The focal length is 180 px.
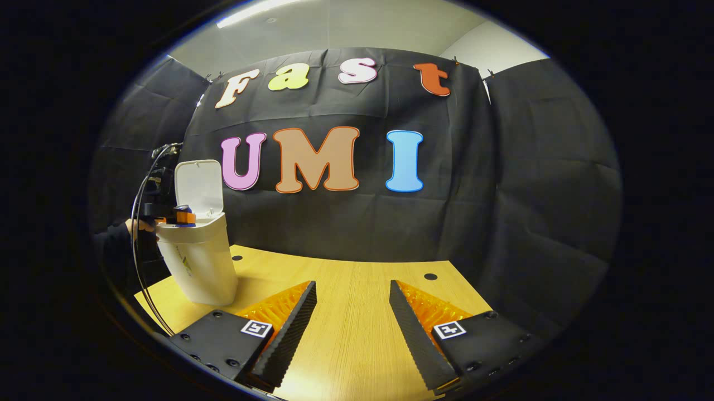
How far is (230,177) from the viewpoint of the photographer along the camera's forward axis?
719 millimetres

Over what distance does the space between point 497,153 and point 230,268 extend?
1.20 metres

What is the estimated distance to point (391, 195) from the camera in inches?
27.78

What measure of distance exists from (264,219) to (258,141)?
16.15 inches

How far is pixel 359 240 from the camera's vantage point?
2.467 feet

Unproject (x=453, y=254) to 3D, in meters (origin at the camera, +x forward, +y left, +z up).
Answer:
(0.738, -0.461, -0.188)

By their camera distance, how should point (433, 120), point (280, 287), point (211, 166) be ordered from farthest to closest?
point (433, 120) > point (280, 287) > point (211, 166)

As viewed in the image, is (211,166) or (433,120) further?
(433,120)

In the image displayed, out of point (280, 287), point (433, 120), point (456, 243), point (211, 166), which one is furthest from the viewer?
point (456, 243)

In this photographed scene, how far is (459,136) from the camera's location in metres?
0.64

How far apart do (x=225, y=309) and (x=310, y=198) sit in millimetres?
563

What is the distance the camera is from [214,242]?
35.5cm

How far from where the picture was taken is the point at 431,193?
0.69 meters

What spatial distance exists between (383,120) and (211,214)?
29.33 inches

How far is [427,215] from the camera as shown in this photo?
711 mm

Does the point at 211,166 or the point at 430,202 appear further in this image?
the point at 430,202

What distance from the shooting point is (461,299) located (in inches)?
17.50

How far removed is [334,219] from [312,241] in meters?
0.15

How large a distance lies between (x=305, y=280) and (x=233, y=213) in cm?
53.1

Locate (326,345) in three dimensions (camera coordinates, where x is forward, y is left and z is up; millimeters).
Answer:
(297, 56, -310)

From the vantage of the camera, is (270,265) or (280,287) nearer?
(280,287)

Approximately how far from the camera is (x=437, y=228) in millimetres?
718

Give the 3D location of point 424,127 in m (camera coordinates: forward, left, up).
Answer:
(0.648, -0.302, 0.432)
